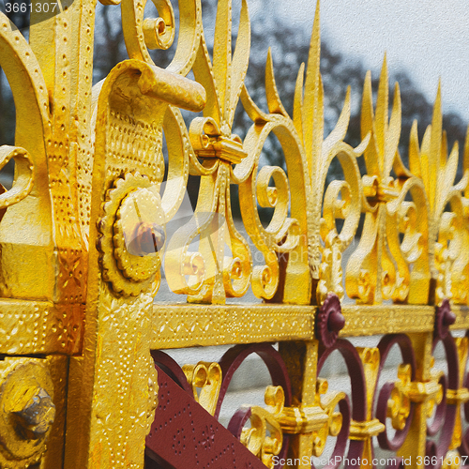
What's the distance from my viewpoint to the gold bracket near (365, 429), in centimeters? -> 176.1
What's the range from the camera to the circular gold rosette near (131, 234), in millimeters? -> 1089
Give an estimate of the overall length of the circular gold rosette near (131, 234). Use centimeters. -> 14.0
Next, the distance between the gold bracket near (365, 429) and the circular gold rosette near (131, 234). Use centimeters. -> 84.0
